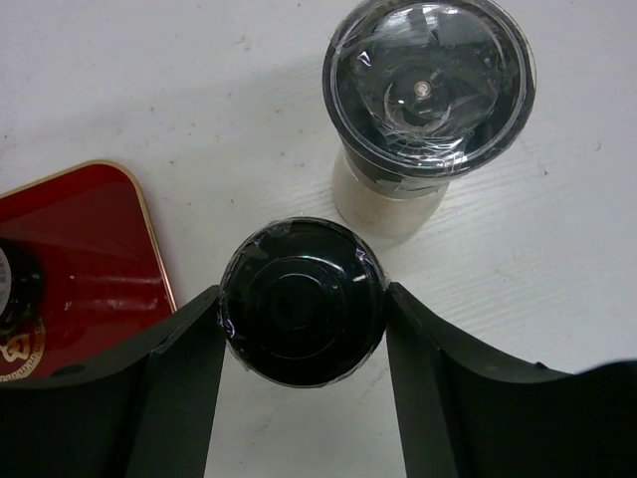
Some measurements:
Estimate the true distance between the red tray at pixel (83, 219) and the small pale black-capped bottle at pixel (304, 284). I need it in cm.

Approx. 19.8 centimeters

Determine whether the small pale black-capped bottle at pixel (304, 284) is wider than 2.1 centimeters. Yes or no?

Yes

Estimate depth: the small pale black-capped bottle at pixel (304, 284). I need it in cm.

Approx. 12.3 centimeters

